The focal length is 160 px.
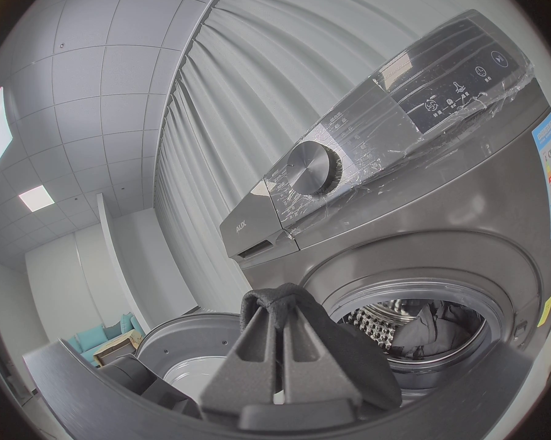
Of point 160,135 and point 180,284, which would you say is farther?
point 180,284

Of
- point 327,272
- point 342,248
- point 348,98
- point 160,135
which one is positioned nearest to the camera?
point 348,98

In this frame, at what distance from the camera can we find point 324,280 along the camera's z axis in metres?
0.23

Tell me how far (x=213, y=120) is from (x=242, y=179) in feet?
1.94

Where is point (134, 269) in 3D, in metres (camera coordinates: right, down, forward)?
(-3.141, 1.127, 2.746)

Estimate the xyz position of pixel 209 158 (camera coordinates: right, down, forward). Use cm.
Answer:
(-54.3, -51.1, 120.5)

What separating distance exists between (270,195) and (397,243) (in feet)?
0.59

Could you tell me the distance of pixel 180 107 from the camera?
143.3 centimetres

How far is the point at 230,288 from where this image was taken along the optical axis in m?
1.64

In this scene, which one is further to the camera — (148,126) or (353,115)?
(148,126)

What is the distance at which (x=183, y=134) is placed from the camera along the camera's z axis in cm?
148.3

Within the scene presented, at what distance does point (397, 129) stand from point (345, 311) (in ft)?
0.81

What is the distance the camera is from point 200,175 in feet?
4.59

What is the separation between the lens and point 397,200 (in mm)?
128

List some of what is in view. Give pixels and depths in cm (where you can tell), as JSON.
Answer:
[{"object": "dial", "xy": [309, 168], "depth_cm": 16.6}, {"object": "black garment", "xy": [354, 367]}, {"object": "drum", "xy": [372, 328], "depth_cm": 44.0}]

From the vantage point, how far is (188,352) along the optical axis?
0.23 metres

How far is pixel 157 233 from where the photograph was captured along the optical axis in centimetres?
335.4

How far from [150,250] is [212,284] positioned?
92.51 inches
